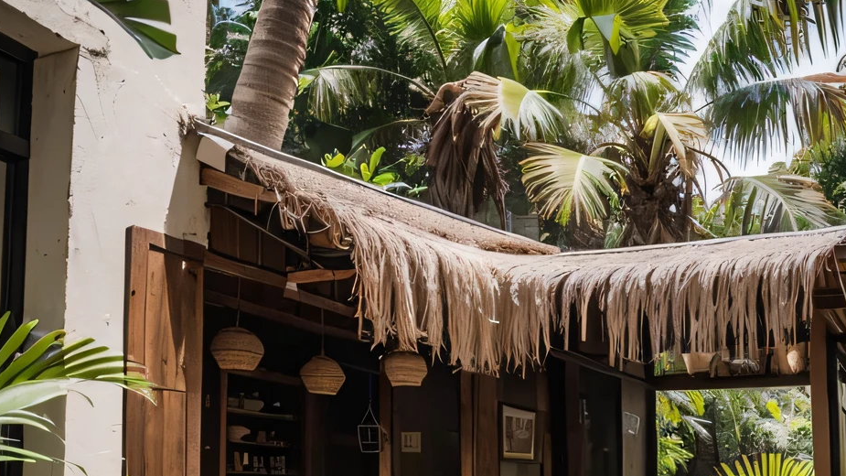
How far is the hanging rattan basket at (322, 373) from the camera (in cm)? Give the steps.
Edges: (305, 363), (336, 394)
True size ≈ 23.2 cm
Apparent size = √((336 - 305)² + (394 - 363)²) = 44 px
Focal length ≈ 1070 px
Depth = focal length × true size / apparent size = 1070 × 23.2 / 44 = 564.2 cm
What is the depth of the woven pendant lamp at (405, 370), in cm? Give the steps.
Edges: (382, 367), (428, 368)
True size ≈ 24.3 cm
Apparent size = √((428 - 382)² + (368 - 367)²) = 46 px
Depth = focal length × true size / apparent size = 1070 × 24.3 / 46 = 565.2 cm
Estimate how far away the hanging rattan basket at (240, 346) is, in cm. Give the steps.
Edges: (209, 347), (264, 347)
True size ≈ 26.6 cm
Apparent size = 264 - 209 = 55 px
Depth = focal length × true size / apparent size = 1070 × 26.6 / 55 = 517.5 cm
